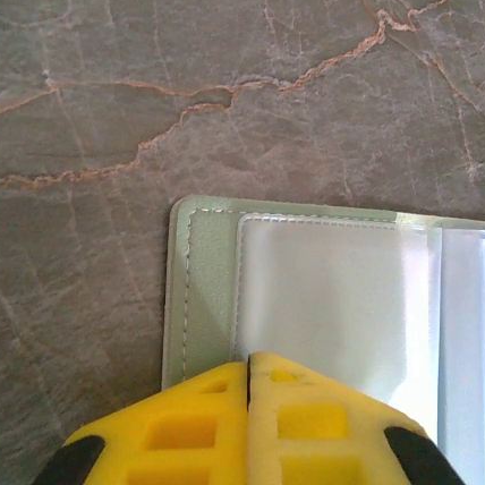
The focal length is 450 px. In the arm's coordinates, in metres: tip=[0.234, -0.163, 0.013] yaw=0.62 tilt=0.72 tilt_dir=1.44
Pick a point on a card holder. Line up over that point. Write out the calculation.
Card holder: pixel (184, 281)
Going straight down, the gripper lands at: (246, 373)
Gap right in the image ≈ -0.013 m
Gap up in the image ≈ 0.021 m
Image right, in the arm's axes = (cos(yaw), sin(yaw)) = (cos(0.62), sin(0.62)) = (0.814, 0.581)
Image up, in the arm's axes = (-sin(yaw), cos(yaw)) = (-0.581, 0.814)
Move = gap right × image right + gap up × image up = -0.013 × (0.814, 0.581) + 0.021 × (-0.581, 0.814) = (-0.023, 0.010) m
Goal = tip + move = (0.234, -0.163) + (-0.023, 0.010) = (0.211, -0.153) m
Distance to move = √((-0.023)² + 0.010²) = 0.025 m
Lined up to begin with (within 0.02 m)? 0.025 ≥ 0.02, so no
